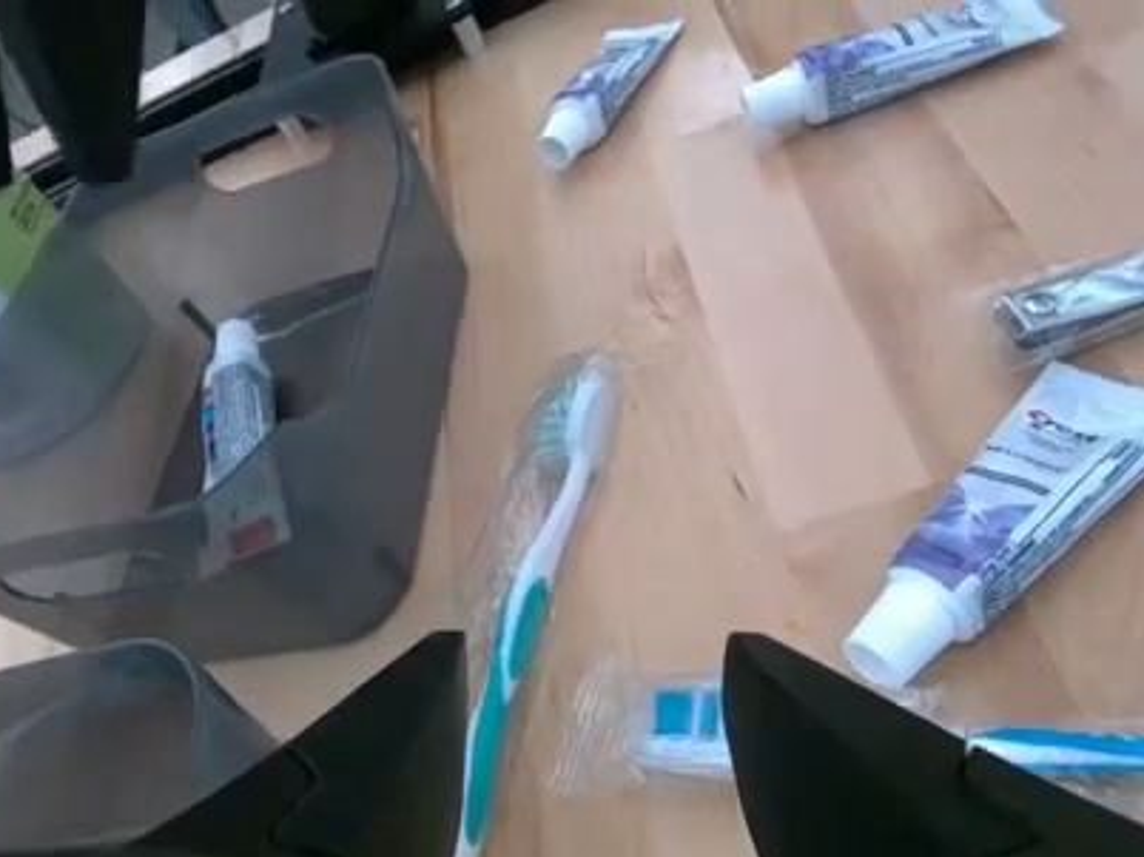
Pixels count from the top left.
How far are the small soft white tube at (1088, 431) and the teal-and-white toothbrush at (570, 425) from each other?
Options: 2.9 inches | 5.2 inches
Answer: 5.2 inches
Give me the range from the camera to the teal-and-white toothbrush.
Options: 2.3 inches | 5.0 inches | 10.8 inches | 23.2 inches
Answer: 10.8 inches
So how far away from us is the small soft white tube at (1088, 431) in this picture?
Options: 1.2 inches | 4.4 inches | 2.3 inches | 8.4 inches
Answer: 8.4 inches
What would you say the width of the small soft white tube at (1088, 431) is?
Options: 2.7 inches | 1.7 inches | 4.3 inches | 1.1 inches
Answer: 1.1 inches
